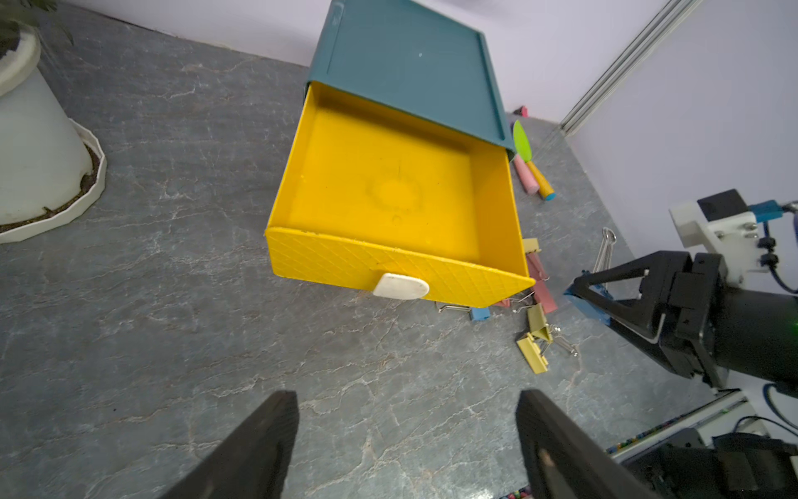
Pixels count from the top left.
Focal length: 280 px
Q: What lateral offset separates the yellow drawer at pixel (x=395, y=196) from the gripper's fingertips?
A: 0.007 metres to the left, roughly.
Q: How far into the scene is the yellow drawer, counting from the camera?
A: Maybe 0.262 metres.
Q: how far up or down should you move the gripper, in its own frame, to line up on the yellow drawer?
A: I'd say 0.008 metres up.
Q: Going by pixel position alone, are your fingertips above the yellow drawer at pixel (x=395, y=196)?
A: No.
